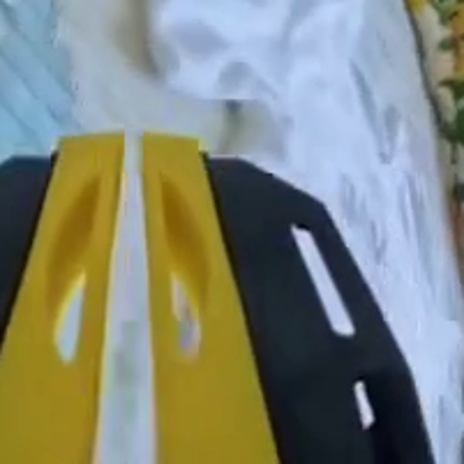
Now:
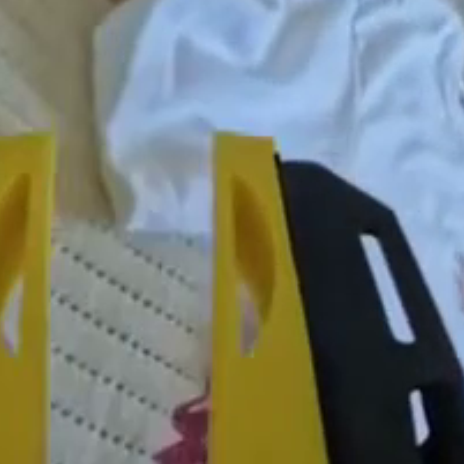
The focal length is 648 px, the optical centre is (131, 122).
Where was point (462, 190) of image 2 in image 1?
[348, 131]
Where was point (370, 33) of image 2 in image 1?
out of view
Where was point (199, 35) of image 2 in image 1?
out of view
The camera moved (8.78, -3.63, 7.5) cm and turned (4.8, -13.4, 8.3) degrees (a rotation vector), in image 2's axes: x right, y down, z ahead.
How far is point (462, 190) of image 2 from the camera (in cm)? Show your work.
In image 1: (348, 131)
Lens distortion: too large to triangulate
Depth by eye ≈ 47.7 cm
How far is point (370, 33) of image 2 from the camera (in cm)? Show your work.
In image 1: out of view, so can't triangulate
Depth by eye ≈ 46.0 cm
